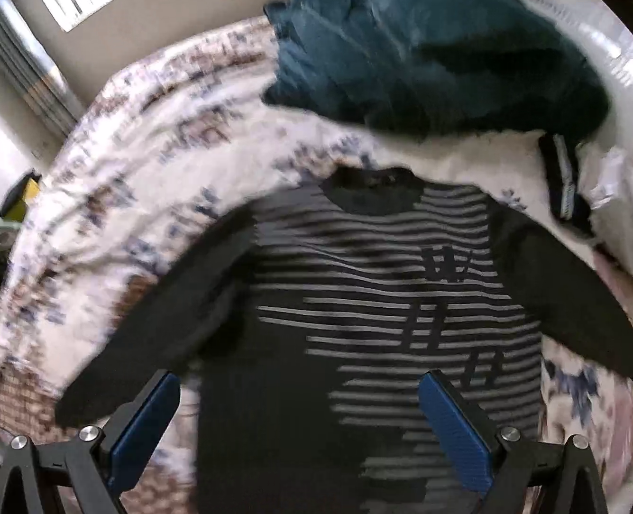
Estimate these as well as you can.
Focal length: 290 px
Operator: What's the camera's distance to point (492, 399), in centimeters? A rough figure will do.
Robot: It's about 28 cm away.
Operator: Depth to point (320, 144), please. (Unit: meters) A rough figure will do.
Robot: 0.52 m from the camera.
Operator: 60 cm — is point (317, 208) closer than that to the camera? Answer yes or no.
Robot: Yes.
